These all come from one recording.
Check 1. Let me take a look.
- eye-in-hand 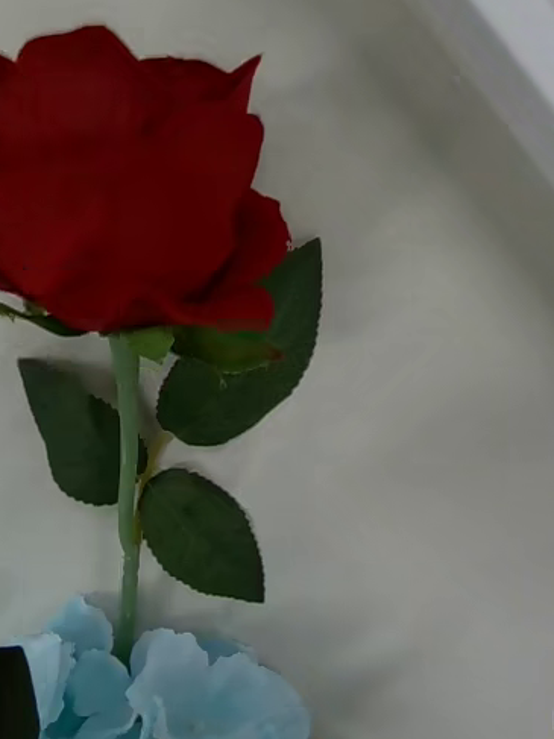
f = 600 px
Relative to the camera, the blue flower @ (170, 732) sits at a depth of 18 cm.
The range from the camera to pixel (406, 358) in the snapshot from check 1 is 19 cm.
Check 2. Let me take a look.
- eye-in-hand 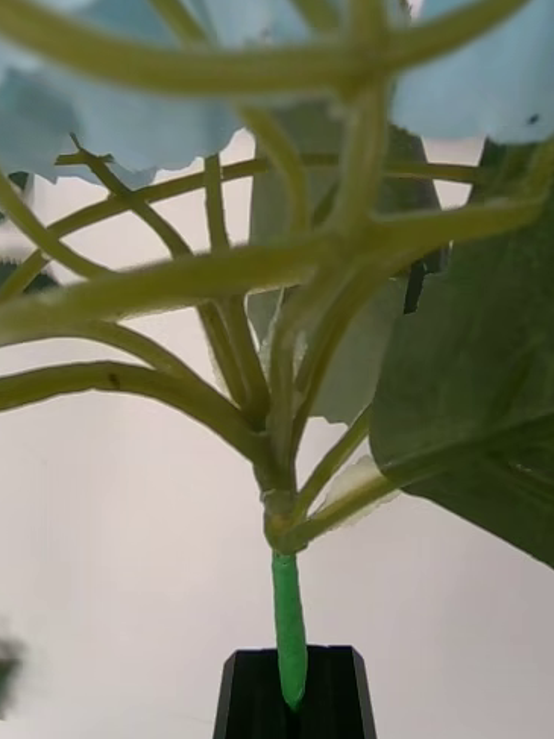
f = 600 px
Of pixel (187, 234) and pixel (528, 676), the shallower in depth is pixel (187, 234).
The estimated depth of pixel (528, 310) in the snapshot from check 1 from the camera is 18 cm.
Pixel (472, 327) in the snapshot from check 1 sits 18 cm from the camera.
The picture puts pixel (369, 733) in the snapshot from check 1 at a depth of 23 cm.
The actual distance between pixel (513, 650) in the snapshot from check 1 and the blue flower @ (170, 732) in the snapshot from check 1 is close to 12 cm.
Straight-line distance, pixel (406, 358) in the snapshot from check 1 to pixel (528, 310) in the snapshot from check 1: 4 cm.
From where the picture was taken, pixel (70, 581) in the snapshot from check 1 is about 22 cm away.
